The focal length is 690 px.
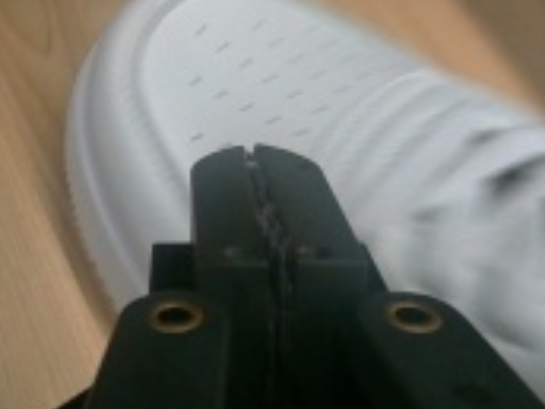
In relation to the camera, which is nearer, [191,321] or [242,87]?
[191,321]

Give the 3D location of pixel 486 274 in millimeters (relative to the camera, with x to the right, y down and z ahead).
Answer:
(37, 12, 127)

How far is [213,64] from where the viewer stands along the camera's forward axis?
16.7 centimetres

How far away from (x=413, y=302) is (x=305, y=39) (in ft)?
0.35

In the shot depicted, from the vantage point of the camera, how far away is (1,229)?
19.6 cm

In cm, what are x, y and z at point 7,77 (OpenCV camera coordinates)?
(-8.7, -4.2, 21.7)

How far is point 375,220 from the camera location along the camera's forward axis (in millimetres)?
145

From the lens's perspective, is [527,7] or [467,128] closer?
[467,128]

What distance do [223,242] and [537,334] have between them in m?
0.05

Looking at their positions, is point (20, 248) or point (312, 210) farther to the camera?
point (20, 248)

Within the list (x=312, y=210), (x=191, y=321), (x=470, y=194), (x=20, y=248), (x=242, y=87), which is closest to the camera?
(x=191, y=321)

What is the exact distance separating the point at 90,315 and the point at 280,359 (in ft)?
0.41

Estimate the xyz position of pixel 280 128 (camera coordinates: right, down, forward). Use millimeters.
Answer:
(1, -18, 161)

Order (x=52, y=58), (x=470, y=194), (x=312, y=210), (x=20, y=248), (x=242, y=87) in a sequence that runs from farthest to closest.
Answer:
1. (x=52, y=58)
2. (x=20, y=248)
3. (x=242, y=87)
4. (x=470, y=194)
5. (x=312, y=210)

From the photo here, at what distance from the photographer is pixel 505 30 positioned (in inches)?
10.72

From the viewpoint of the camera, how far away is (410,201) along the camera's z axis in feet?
0.48

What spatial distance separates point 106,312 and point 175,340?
13.2 cm

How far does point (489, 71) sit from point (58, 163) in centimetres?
15.9

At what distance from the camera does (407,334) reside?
0.234 feet

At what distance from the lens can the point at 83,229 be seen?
7.21 inches

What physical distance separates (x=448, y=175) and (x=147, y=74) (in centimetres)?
7.3

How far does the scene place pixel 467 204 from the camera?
14.3 centimetres

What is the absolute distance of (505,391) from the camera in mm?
64
